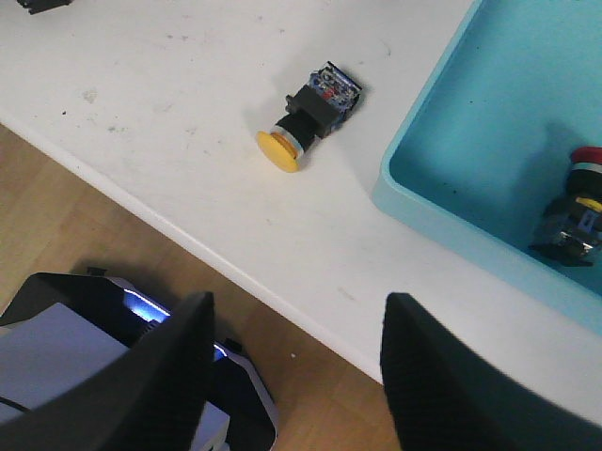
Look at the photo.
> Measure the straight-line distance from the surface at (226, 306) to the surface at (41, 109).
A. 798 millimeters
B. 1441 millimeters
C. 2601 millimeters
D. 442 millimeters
A. 798 millimeters
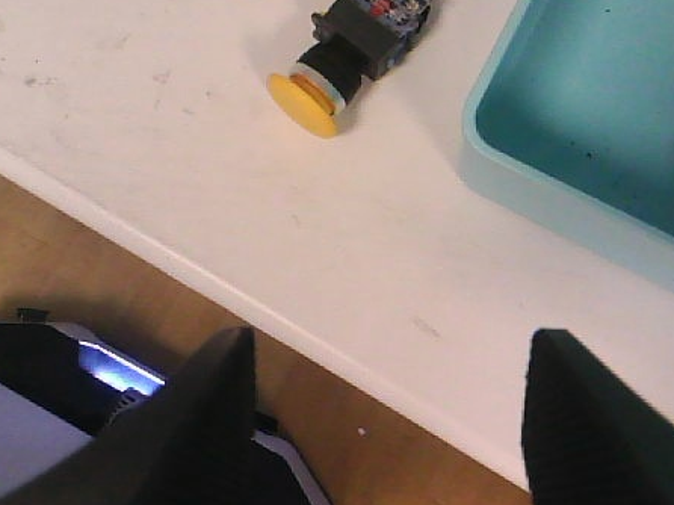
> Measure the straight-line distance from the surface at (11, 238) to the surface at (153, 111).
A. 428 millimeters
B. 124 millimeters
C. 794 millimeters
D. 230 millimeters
C. 794 millimeters
